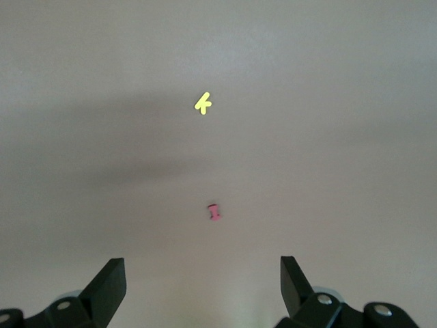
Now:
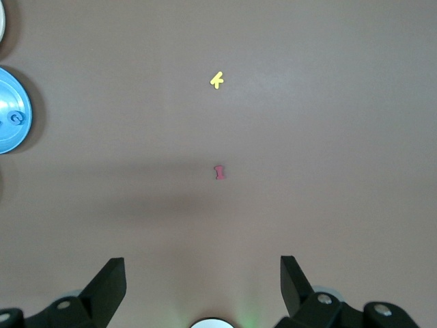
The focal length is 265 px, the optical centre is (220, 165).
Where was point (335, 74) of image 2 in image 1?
[347, 85]
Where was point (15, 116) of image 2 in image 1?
out of view
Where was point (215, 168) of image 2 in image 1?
[209, 208]
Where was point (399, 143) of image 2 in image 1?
[413, 157]
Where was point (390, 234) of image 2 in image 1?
[398, 249]
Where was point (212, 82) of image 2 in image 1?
[196, 106]
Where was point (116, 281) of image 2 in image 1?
on the gripper
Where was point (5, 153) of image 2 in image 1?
out of view
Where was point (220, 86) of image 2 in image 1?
[208, 110]
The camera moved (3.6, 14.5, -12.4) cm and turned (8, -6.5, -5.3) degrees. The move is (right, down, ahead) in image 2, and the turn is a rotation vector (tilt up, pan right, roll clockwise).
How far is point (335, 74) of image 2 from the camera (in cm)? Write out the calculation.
In image 1: (347, 85)
Lens distortion: small
With the camera's turn undone = (347, 85) rotated by (-8, 6.5, 5.3) degrees = (387, 134)
Disparity in y = 134 − 74 = 60 px
Pixels from centre = 134 − 165 = -31 px
Depth = (focal length × move down − pixels from centre × move ahead) / disparity = (265 × 14.5 − (-31) × (-12.4)) / 60 = (3842.5 − 384.4) / 60 = 3458.1 / 60 = 57.6 cm
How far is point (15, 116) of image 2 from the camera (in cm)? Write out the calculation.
In image 1: out of view, so can't triangulate
Depth ≈ 58.8 cm
